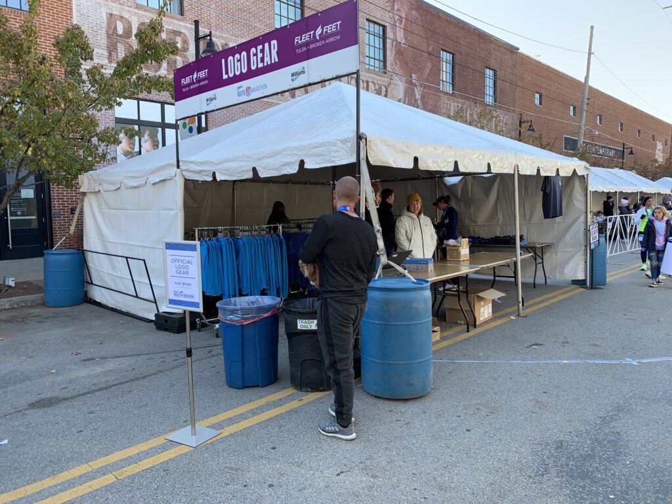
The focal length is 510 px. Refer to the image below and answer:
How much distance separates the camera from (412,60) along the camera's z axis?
24.9 m

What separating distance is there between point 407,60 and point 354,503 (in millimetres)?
24294

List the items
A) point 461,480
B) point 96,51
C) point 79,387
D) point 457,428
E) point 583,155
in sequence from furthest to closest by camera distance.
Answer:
point 583,155, point 96,51, point 79,387, point 457,428, point 461,480

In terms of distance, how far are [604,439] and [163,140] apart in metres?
15.1

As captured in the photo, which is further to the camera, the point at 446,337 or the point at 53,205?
the point at 53,205

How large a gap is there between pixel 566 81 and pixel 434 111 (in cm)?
1928

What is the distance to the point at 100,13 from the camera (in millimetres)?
14273

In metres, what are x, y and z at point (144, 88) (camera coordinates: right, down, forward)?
(-4.09, -3.48, 10.84)

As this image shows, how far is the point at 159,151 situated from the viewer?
10031 millimetres

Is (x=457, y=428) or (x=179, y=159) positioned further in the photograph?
(x=179, y=159)

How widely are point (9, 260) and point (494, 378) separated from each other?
13572 millimetres

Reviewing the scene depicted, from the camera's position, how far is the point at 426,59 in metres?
25.6

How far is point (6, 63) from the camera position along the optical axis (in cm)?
908

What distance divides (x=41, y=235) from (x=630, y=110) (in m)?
56.1

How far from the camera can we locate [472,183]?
12.2 meters

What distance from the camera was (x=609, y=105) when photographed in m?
47.4

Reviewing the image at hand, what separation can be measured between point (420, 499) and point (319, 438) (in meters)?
1.08

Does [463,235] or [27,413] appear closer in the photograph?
[27,413]

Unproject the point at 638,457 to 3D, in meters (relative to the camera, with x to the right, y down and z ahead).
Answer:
(2.15, 1.46, 3.60)

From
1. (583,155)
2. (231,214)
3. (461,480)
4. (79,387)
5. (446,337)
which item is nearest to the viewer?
(461,480)

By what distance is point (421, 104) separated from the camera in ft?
82.5

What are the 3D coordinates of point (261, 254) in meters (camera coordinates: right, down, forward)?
(-1.17, 0.04, 7.95)

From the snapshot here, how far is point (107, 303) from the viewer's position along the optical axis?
9.55m
